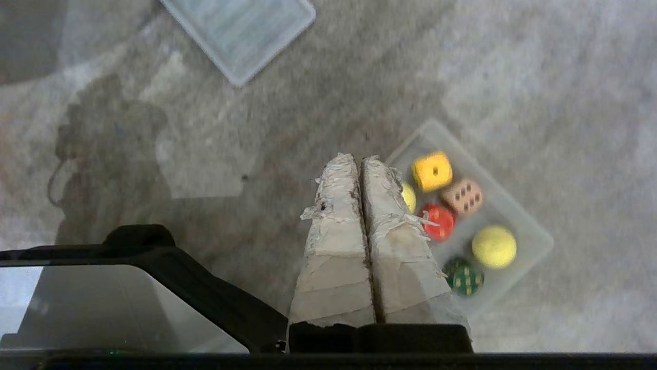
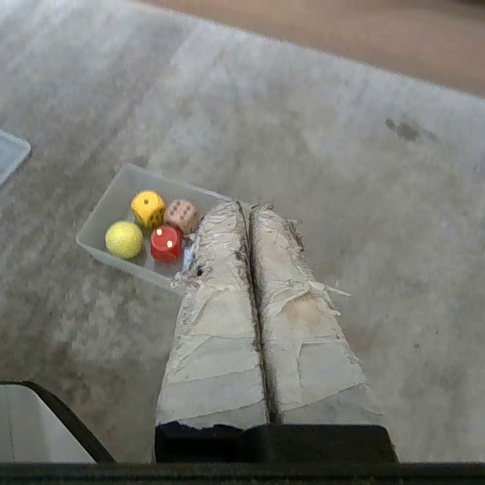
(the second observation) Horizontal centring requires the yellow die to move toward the right.
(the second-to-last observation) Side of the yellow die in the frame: right.
